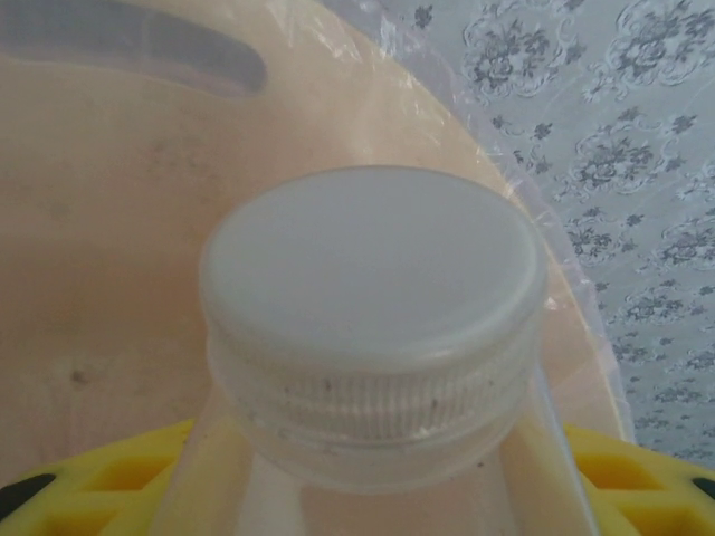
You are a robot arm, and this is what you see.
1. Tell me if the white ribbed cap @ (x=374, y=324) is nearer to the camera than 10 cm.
yes
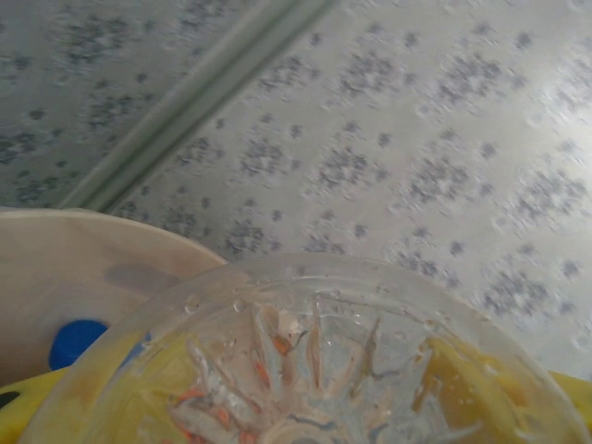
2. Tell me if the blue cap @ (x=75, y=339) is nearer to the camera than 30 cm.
yes
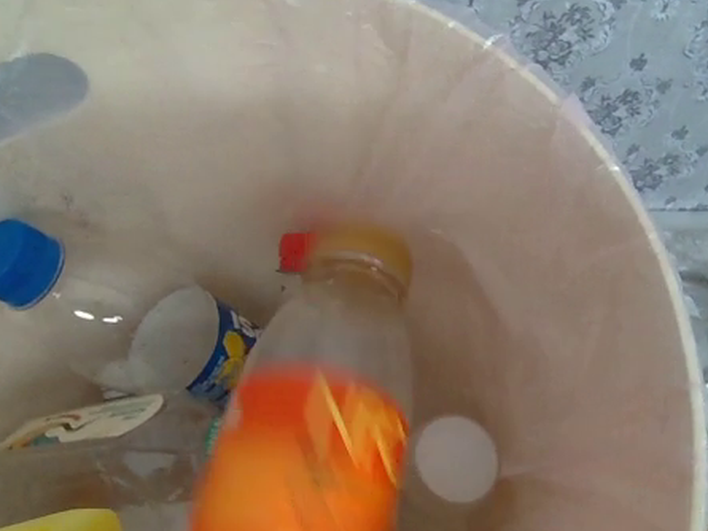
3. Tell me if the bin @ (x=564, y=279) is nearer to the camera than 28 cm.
yes
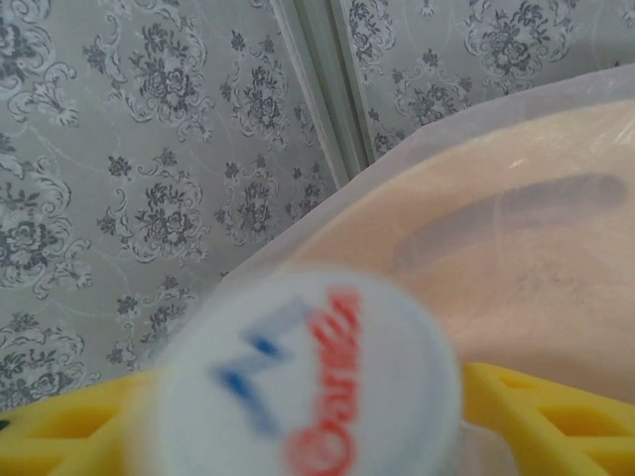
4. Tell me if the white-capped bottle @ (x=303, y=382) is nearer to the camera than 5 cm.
no
